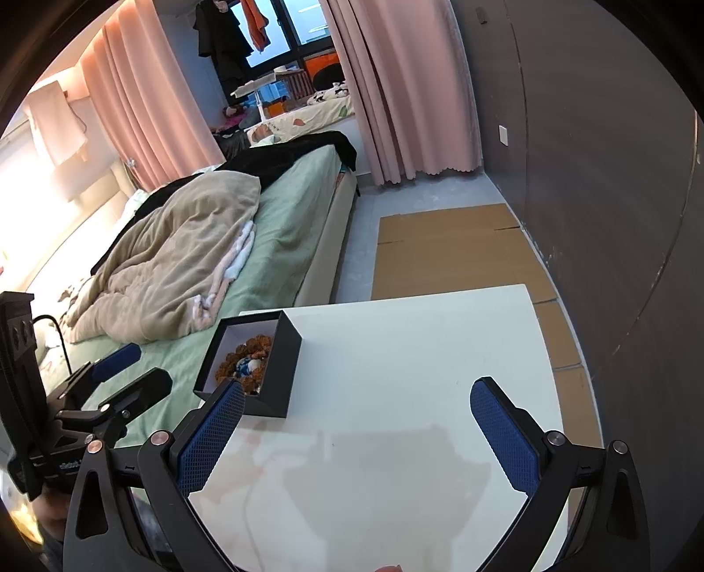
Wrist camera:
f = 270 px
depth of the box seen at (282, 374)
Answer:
0.29 m
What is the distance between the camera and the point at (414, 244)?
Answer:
1.15 m
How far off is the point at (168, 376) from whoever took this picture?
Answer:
0.13 m
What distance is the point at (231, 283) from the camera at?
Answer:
0.52 m
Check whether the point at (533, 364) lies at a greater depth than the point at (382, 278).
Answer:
No
